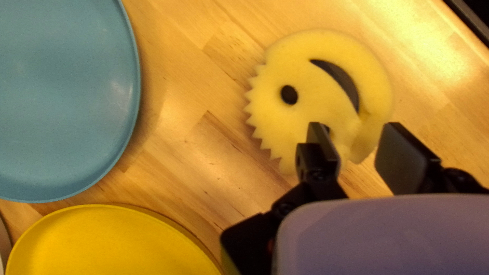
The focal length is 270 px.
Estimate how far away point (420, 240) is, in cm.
6.6
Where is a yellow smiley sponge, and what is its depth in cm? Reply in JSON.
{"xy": [281, 118], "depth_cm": 21.3}
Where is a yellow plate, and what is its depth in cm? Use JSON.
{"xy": [92, 239], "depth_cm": 28.6}
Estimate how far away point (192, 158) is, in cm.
25.4
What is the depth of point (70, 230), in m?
0.287
